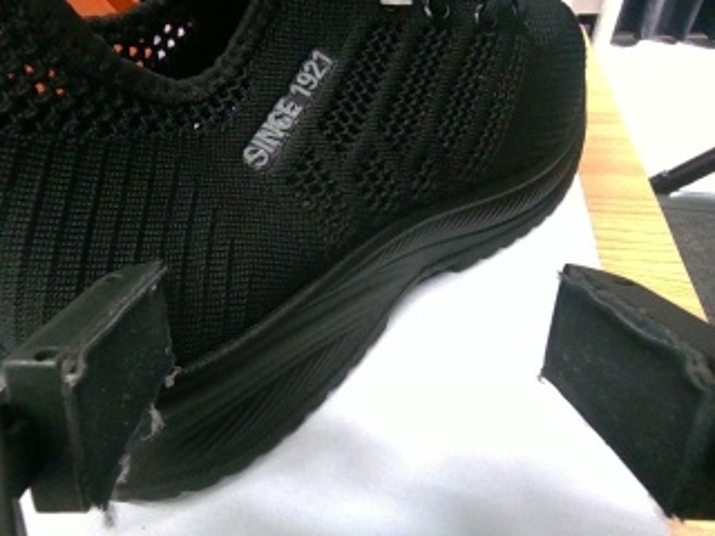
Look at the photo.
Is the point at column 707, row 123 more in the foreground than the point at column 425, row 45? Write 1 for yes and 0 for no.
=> 0
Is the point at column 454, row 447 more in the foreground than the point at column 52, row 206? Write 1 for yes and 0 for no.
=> 0
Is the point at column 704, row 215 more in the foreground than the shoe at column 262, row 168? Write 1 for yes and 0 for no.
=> 0
